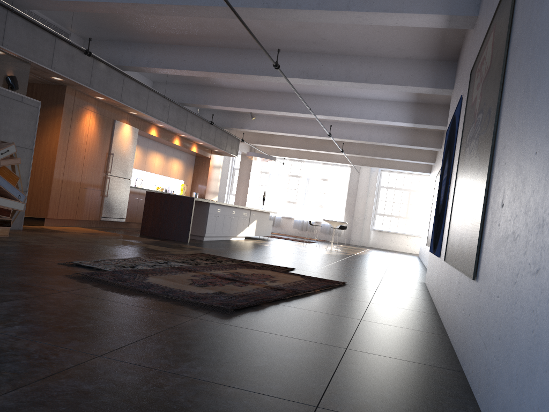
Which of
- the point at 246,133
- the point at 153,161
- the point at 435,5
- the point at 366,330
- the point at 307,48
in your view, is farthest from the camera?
the point at 246,133

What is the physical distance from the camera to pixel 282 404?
81.3 inches

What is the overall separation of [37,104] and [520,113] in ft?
25.4

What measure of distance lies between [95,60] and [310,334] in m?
7.83

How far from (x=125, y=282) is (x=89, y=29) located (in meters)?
7.20

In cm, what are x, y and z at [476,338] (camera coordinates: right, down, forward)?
(105, 71, 274)

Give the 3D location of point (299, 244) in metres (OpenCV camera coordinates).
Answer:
(0.16, 0.93, 15.57)

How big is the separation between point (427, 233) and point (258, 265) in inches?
372

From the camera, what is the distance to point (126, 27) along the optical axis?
9.04m

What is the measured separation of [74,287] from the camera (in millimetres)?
3887

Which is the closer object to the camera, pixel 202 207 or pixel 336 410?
pixel 336 410

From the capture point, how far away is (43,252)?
5.61 meters

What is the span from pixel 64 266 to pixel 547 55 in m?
4.56

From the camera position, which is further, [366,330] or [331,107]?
[331,107]

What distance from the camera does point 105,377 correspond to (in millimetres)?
2087

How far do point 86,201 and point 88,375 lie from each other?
878cm

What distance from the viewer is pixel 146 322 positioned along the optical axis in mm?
3117

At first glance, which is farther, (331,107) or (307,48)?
(331,107)

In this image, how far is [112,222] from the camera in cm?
1118

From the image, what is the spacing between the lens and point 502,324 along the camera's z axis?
2.15 m

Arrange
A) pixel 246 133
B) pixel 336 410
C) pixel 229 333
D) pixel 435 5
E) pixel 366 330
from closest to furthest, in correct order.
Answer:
pixel 336 410 < pixel 229 333 < pixel 366 330 < pixel 435 5 < pixel 246 133

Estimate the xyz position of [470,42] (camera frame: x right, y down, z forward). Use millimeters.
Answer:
(2247, -2222, 6057)

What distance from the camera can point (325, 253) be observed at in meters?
13.0
